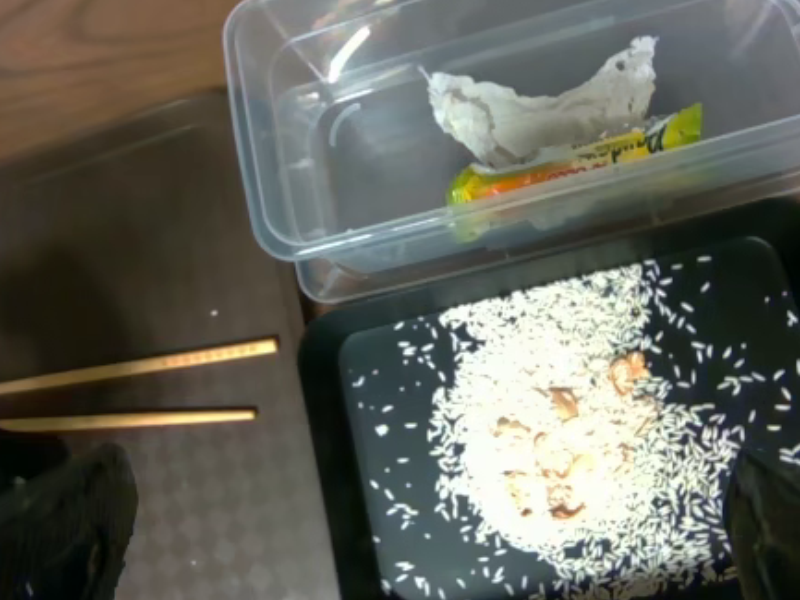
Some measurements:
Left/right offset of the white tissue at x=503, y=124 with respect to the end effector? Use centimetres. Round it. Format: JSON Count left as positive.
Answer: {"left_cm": -4}
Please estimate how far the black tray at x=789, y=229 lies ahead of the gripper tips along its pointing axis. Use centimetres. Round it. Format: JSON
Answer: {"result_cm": 22}
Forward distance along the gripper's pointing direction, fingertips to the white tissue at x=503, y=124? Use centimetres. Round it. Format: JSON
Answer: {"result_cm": 26}
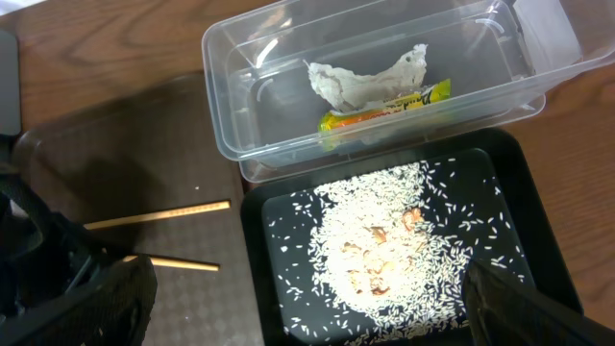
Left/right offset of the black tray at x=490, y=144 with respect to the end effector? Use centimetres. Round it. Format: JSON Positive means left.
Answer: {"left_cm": -19}
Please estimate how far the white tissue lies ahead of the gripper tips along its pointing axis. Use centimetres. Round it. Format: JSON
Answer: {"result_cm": 26}
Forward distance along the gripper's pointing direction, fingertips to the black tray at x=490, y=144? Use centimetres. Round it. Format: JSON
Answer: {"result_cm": 22}
